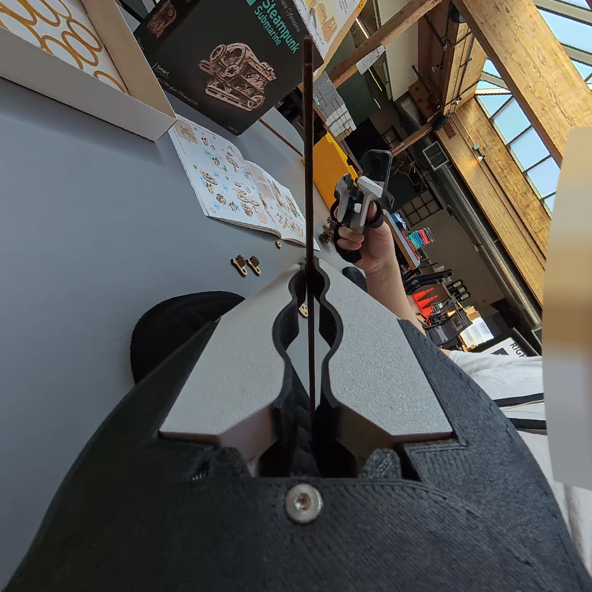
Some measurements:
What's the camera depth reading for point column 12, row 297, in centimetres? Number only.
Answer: 14.1
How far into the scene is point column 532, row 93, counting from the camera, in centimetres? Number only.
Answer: 362.8
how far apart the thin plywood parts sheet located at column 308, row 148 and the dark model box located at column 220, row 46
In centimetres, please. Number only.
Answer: 32.5
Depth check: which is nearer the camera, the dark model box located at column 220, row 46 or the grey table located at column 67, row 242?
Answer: grey table
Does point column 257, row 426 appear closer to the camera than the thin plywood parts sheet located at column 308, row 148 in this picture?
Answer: yes
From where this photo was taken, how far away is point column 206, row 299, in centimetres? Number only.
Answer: 22.0
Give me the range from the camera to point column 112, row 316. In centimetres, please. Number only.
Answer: 17.5
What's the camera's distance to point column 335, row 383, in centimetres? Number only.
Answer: 7.5
